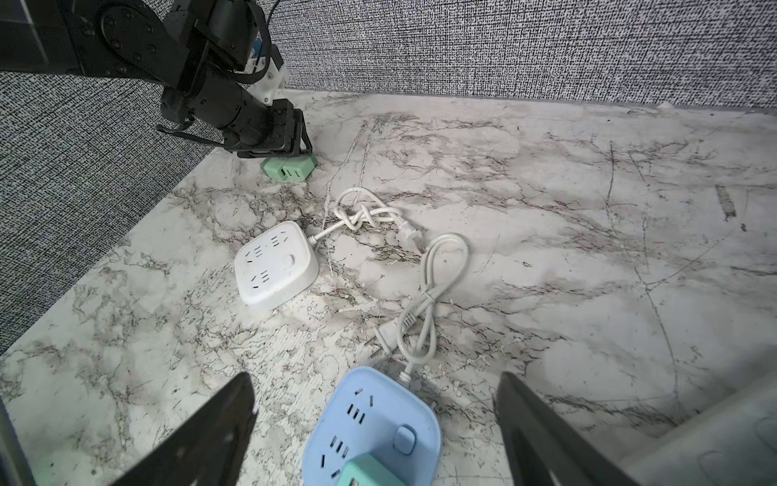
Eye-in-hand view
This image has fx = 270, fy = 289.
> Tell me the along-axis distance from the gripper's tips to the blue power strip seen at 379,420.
Along the gripper's pointing direction, the blue power strip seen at 379,420 lies ahead of the fingertips by 75 mm.
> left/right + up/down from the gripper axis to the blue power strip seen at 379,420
The in-plane displacement from the gripper axis to the blue power strip seen at 379,420 amounts to 1 mm to the left and 140 mm down.
